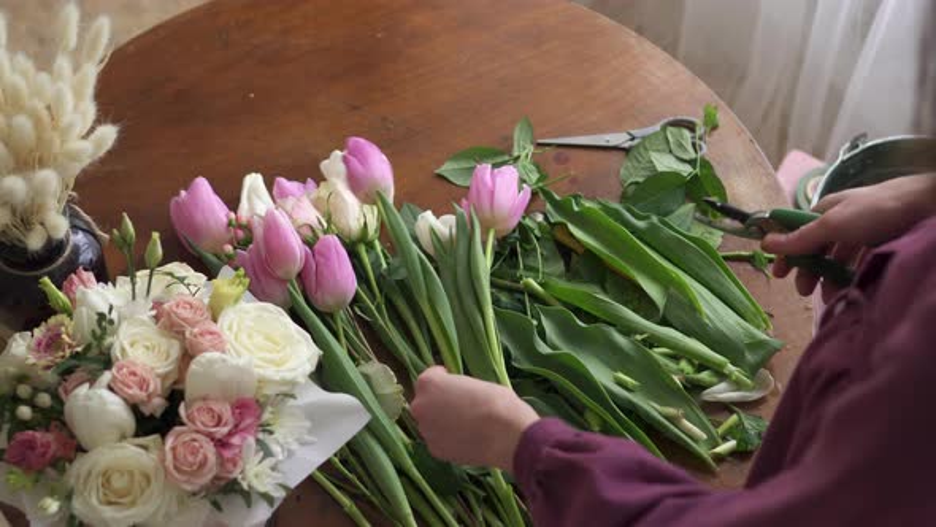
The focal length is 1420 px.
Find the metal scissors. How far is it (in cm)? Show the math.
Location: (625, 135)
Edge pixels: (537, 143), (700, 124)
Size in pixels = sqrt((700 - 537)**2 + (143 - 124)**2) = 164 px
Real size ~ 16.4 cm
Distance = focal length * real size / size in pixels = 1420 * 16.4 / 164 = 142.0 cm
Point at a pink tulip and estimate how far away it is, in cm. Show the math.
Location: (329, 275)
Edge pixels: (324, 237), (333, 311)
Size in pixels = sqrt((333 - 324)**2 + (311 - 237)**2) = 75 px
Real size ~ 6.4 cm
Distance = focal length * real size / size in pixels = 1420 * 6.4 / 75 = 121.2 cm
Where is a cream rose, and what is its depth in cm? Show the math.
Location: (270, 345)
Edge pixels: (227, 308), (306, 378)
Size in pixels = sqrt((306 - 227)**2 + (378 - 308)**2) = 106 px
Real size ~ 7.8 cm
Distance = focal length * real size / size in pixels = 1420 * 7.8 / 106 = 104.5 cm
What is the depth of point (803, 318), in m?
1.302
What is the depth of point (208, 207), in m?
1.251
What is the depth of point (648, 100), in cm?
147.1
